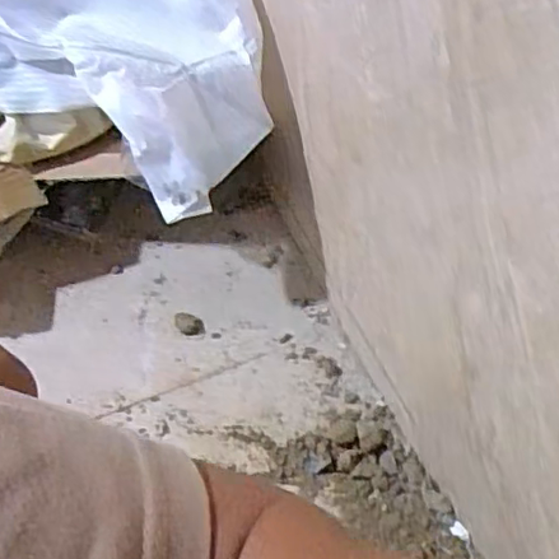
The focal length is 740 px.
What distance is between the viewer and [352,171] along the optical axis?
72.4 cm

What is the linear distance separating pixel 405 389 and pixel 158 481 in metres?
0.627

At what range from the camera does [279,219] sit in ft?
3.141

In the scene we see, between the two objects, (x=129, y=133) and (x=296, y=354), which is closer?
(x=129, y=133)

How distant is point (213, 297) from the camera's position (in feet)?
2.951

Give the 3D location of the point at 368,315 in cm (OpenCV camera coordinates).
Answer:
(9.7, 3.9, 80.6)

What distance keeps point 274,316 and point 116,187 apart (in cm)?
25.1

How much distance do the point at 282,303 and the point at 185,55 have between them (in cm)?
31.2

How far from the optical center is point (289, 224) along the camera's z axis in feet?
3.158

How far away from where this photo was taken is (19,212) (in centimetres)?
79.3

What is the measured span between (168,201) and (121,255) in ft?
0.593

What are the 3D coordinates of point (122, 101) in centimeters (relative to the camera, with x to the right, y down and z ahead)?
(-16.0, -18.3, 74.6)

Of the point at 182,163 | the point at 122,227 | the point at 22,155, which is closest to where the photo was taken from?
the point at 182,163

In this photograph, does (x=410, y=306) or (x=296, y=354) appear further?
(x=296, y=354)

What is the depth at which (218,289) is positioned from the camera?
2.976ft

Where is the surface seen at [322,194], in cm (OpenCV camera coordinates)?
(4.6, -9.0, 77.9)

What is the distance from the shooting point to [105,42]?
0.757m

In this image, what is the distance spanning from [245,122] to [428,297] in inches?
10.49

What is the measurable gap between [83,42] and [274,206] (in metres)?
0.313

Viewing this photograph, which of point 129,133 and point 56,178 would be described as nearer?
point 129,133

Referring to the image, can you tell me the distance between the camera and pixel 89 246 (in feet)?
2.997

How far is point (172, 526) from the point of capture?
201 millimetres

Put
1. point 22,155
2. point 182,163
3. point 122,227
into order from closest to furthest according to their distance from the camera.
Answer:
point 182,163, point 22,155, point 122,227
